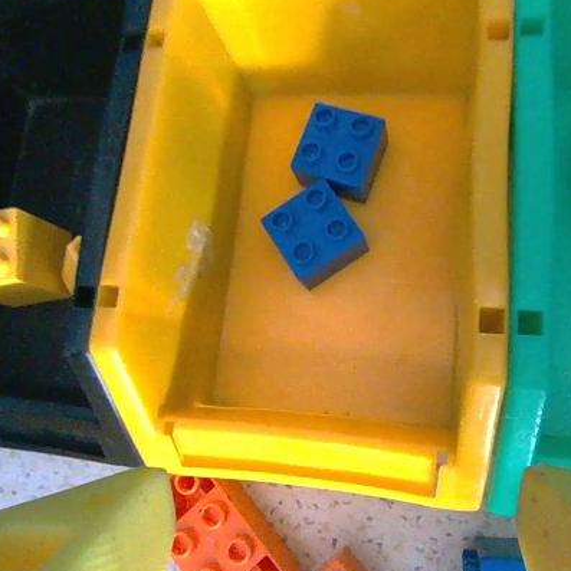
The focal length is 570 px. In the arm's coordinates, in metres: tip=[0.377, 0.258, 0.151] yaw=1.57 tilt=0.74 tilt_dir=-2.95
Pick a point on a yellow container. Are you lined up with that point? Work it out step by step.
Yellow container: at (357, 383)
Where the gripper would land if it went straight down: (392, 468)
Gap right in the image ~ -0.016 m
Gap up in the image ~ 0.031 m
Image right, in the arm's axes = (cos(yaw), sin(yaw)) = (cos(1.57), sin(1.57)) = (0.001, 1.000)
Image up, in the arm's axes = (-sin(yaw), cos(yaw)) = (-1.000, 0.001)
Move = gap right * image right + gap up * image up = -0.016 * (0.001, 1.000) + 0.031 * (-1.000, 0.001) = (-0.031, -0.016) m
New position = tip + move = (0.377, 0.258) + (-0.031, -0.016) = (0.346, 0.242) m
Length of the move = sqrt((-0.031)**2 + (-0.016)**2) = 0.035 m
Lined up (within 0.02 m)? 0.035 >= 0.02, so no
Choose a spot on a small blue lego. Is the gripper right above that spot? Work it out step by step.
Small blue lego: at (341, 145)
Where the gripper would land if it went straight down: (392, 468)
Gap right in the image ~ -0.018 m
Gap up in the image ~ 0.125 m
Image right, in the arm's axes = (cos(yaw), sin(yaw)) = (cos(1.57), sin(1.57)) = (0.001, 1.000)
Image up, in the arm's axes = (-sin(yaw), cos(yaw)) = (-1.000, 0.001)
Move = gap right * image right + gap up * image up = -0.018 * (0.001, 1.000) + 0.125 * (-1.000, 0.001) = (-0.125, -0.018) m
New position = tip + move = (0.377, 0.258) + (-0.125, -0.018) = (0.252, 0.240) m
Length of the move = sqrt((-0.125)**2 + (-0.018)**2) = 0.126 m
Lined up (within 0.02 m)? 0.126 >= 0.02, so no
